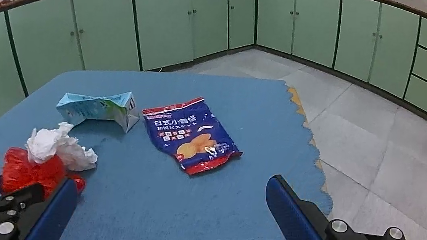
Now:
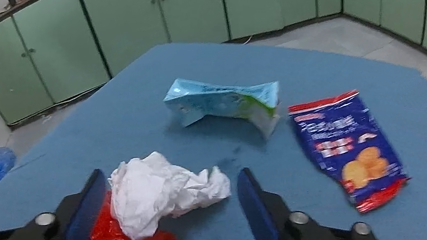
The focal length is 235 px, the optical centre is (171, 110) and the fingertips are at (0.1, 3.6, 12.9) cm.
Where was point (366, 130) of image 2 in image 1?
[205, 123]
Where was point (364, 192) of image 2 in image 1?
[193, 162]
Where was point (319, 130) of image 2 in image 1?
[164, 124]
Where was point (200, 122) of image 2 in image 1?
[82, 124]
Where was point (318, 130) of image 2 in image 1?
[163, 124]
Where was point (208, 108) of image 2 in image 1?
[87, 114]
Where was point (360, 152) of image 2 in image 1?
[195, 137]
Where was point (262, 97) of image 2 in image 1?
[119, 102]
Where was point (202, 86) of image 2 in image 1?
[82, 96]
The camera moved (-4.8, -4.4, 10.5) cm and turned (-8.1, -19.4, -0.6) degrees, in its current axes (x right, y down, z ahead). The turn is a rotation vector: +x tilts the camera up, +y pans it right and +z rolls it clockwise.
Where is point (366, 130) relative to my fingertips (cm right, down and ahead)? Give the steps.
In image 1: (205, 123)
Lens distortion: too large to triangulate
Depth by eye ≈ 17.4 cm
Right of the camera ≈ 19.4 cm
Down from the camera ≈ 1.9 cm
From the fingertips = (right, down, depth) - fingertips = (19.4, 1.9, 17.4) - (0.1, 3.6, 12.9) = (19.3, -1.7, 4.5) cm
Between the fingers? no
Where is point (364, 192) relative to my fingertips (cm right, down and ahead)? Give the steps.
In image 1: (193, 162)
Lens distortion: too large to triangulate
Depth by eye ≈ 13.0 cm
Right of the camera ≈ 15.2 cm
Down from the camera ≈ 6.5 cm
From the fingertips = (right, down, depth) - fingertips = (15.2, 6.5, 13.0) - (0.1, 3.6, 12.9) = (15.1, 2.9, 0.1) cm
Between the fingers? no
